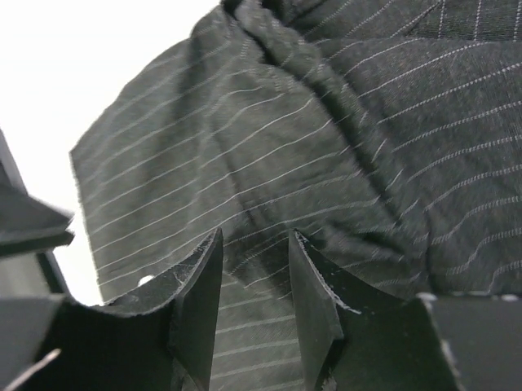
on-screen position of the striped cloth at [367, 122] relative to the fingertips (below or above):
Above.
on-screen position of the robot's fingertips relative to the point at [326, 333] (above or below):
Above.
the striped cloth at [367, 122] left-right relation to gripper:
Right.
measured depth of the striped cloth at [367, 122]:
0.13m.
